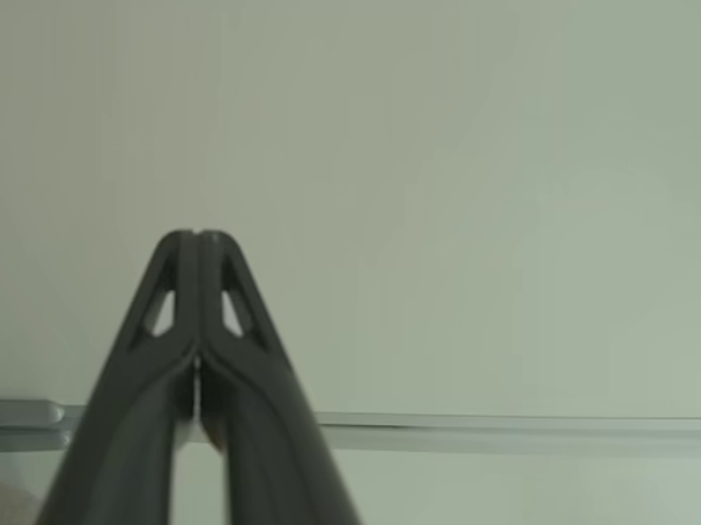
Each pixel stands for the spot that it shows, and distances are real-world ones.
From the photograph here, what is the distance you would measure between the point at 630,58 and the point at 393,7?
0.202 m

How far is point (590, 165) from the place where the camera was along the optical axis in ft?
2.211

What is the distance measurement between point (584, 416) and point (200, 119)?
0.627 meters

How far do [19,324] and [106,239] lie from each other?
18.5 cm

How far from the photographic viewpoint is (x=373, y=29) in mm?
562

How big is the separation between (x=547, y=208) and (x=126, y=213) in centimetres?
41.6

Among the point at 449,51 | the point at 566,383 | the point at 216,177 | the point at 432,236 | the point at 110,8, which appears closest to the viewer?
the point at 110,8

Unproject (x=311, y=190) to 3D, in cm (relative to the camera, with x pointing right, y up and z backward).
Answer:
(-3.7, 7.2, -66.3)

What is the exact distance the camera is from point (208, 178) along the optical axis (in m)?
0.640

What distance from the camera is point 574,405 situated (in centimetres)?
91.7

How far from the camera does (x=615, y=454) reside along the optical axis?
0.988 meters

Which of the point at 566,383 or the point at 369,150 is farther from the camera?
the point at 566,383

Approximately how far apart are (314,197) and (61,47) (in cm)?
28.2

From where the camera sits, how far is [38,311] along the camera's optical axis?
73.2 cm

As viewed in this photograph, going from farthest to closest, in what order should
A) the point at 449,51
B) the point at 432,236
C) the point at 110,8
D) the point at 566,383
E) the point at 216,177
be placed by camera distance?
the point at 566,383, the point at 432,236, the point at 216,177, the point at 449,51, the point at 110,8

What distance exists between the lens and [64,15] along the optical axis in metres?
0.516

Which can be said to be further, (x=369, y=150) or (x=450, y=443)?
(x=450, y=443)

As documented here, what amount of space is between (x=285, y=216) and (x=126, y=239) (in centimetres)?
17.2

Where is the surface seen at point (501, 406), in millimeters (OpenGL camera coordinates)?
(183, -178, -909)

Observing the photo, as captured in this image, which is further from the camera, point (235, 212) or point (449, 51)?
point (235, 212)

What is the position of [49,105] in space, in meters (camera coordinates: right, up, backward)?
(-0.275, 0.147, -0.567)

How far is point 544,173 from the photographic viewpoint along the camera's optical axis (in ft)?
2.216

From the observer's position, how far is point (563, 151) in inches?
26.02
